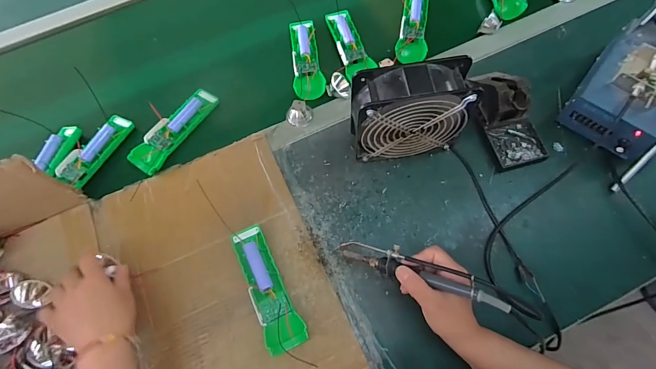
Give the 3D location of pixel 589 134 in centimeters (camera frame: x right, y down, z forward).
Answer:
(35.2, -6.8, 47.6)

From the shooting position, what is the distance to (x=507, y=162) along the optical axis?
0.499m

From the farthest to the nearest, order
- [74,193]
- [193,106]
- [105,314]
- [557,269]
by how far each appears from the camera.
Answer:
[193,106], [74,193], [557,269], [105,314]

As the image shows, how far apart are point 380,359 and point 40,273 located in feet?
1.476

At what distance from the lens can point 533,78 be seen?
57.0cm

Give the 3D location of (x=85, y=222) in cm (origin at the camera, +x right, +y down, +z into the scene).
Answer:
(-33.3, 5.2, 48.8)

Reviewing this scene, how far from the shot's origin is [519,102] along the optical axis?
18.93 inches

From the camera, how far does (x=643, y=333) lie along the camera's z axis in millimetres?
832

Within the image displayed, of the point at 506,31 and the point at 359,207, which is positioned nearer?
the point at 359,207

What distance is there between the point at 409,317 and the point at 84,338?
35.2 centimetres

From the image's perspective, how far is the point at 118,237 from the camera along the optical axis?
0.485 metres

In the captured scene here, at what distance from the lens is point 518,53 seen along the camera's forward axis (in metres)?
0.590

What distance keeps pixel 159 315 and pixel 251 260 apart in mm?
132

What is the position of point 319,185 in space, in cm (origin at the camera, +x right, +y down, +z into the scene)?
(-1.2, 0.1, 51.4)

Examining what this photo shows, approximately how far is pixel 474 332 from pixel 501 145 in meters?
0.273

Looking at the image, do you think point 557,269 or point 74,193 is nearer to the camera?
point 557,269

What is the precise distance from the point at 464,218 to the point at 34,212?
1.904 ft

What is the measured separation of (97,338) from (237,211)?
0.211 m

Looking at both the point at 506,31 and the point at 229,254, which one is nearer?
the point at 229,254

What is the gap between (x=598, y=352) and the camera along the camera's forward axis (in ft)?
2.764

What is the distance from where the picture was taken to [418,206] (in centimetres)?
49.2

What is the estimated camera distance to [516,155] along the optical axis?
499 mm

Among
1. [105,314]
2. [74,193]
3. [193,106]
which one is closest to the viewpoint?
[105,314]
